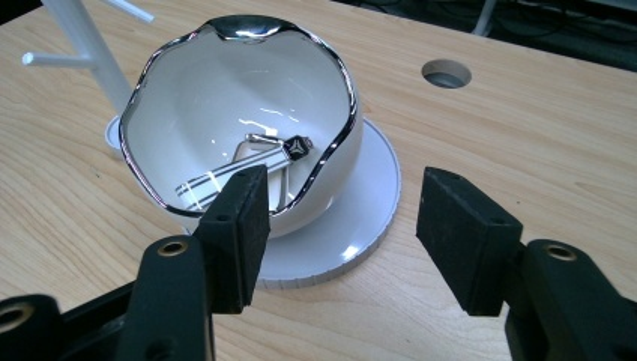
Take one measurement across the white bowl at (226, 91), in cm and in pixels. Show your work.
Actual size ≈ 13.2 cm
Edge pixels: (122, 115), (360, 133)
Size in pixels = √((360 - 122)² + (133 - 115)²) = 239 px
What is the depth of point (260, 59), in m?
0.22
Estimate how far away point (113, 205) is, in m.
0.25
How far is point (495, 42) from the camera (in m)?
0.36
